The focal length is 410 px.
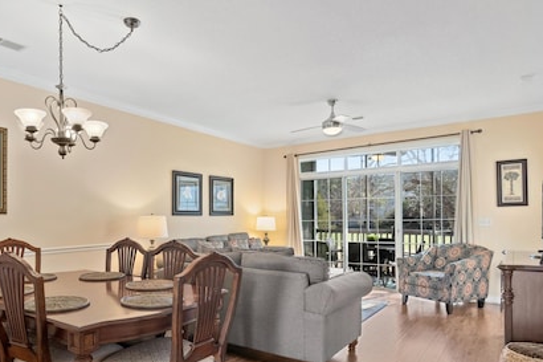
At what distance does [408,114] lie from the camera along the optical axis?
6239 mm

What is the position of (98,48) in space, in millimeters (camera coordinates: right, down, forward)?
(-1501, -1141, 3489)

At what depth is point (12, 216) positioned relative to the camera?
3791 mm

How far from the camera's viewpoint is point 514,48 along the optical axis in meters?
4.02

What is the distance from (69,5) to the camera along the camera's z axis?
110 inches

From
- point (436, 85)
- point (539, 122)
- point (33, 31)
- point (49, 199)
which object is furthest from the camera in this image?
point (539, 122)

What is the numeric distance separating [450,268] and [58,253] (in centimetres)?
474

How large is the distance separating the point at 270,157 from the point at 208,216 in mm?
2159

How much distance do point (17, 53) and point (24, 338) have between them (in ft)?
9.06

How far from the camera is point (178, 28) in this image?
323 centimetres

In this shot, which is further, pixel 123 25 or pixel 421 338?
pixel 421 338

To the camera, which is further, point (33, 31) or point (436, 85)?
point (436, 85)

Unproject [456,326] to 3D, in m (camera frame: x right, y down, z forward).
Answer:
(2.01, 1.62, 4.73)

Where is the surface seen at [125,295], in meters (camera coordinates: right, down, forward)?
(-0.91, 0.70, 2.39)

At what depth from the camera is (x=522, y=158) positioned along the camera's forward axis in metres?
6.13

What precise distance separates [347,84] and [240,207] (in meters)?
3.44

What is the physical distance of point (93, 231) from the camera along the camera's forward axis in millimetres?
4606

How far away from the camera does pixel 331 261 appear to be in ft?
24.9

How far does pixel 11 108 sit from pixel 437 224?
6.02m

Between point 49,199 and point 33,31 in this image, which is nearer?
point 33,31

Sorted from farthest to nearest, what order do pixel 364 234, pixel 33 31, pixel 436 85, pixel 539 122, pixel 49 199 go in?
pixel 364 234, pixel 539 122, pixel 436 85, pixel 49 199, pixel 33 31

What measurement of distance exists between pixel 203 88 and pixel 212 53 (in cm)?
97

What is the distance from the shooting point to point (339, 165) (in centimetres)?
762
